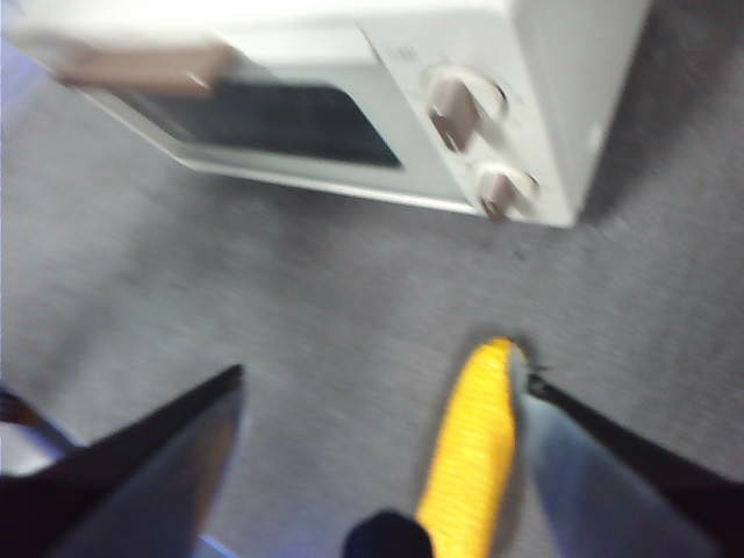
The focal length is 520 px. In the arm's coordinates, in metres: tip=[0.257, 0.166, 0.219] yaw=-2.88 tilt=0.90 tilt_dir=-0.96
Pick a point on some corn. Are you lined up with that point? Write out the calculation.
Corn: at (470, 453)
Spot straight below the gripper: (510, 466)
Error right in the image ≈ -0.019 m
Error up in the image ≈ 0.005 m
Image right, in the arm's axes = (cos(yaw), sin(yaw)) = (cos(-2.88), sin(-2.88)) = (-0.966, -0.259)
Image up, in the arm's axes = (-sin(yaw), cos(yaw)) = (0.259, -0.966)
Move = error right × image right + error up × image up = -0.019 × (-0.966, -0.259) + 0.005 × (0.259, -0.966) = (0.020, 0.000) m
Target = tip + move = (0.257, 0.166) + (0.020, 0.000) = (0.277, 0.166) m
Length of the move = √(0.020² + 0.000²) = 0.02000 m
Lined up (within 0.02 m)? 0.02000 ≥ 0.02, so no
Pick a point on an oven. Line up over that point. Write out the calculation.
Oven: at (348, 69)
Spot straight below the gripper: (510, 466)
Error right in the image ≈ -0.031 m
Error up in the image ≈ 0.154 m
Image right, in the arm's axes = (cos(yaw), sin(yaw)) = (cos(-2.88), sin(-2.88)) = (-0.966, -0.259)
Image up, in the arm's axes = (-sin(yaw), cos(yaw)) = (0.259, -0.966)
Move = error right × image right + error up × image up = -0.031 × (-0.966, -0.259) + 0.154 × (0.259, -0.966) = (0.070, -0.141) m
Target = tip + move = (0.257, 0.166) + (0.070, -0.141) = (0.327, 0.025) m
Length of the move = √(0.070² + (-0.141)²) = 0.157 m
Lined up before the move (within 0.02 m)? 0.157 ≥ 0.02, so no
